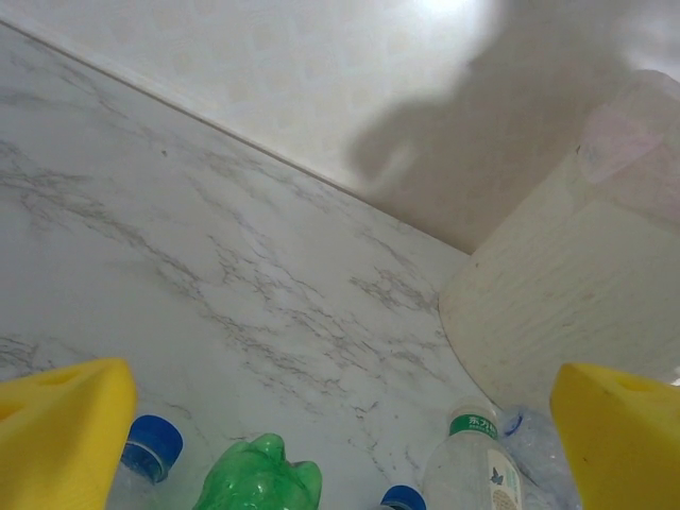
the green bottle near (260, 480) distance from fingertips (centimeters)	14.7
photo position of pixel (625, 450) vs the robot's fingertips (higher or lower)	lower
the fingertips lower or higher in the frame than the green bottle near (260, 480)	higher
